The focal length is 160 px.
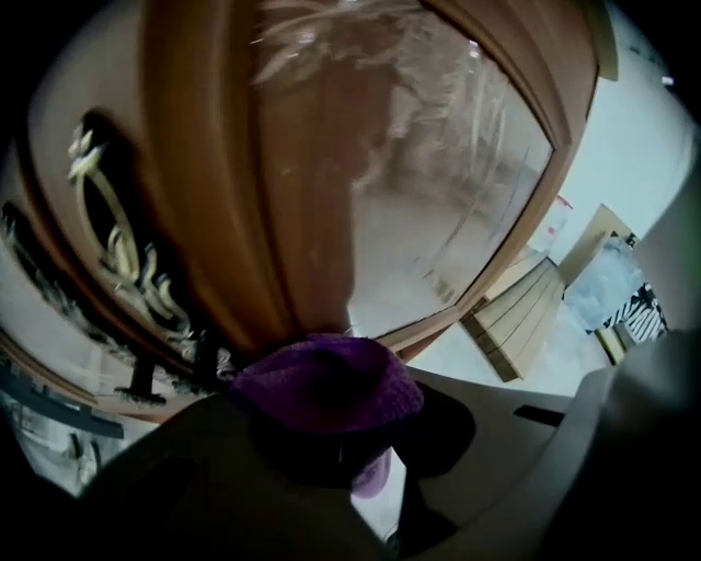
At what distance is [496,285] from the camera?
0.61 meters

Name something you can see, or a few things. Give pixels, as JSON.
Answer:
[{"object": "purple cloth", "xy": [325, 381]}, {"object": "cabinet door", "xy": [297, 198]}]

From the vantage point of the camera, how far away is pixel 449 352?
1.988ft

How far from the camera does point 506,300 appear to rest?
0.69 metres

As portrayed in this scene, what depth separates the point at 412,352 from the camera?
396mm

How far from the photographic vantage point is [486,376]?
1.756 feet

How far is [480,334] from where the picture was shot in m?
0.60

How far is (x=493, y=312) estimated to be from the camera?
63.2 centimetres

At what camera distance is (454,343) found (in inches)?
24.92
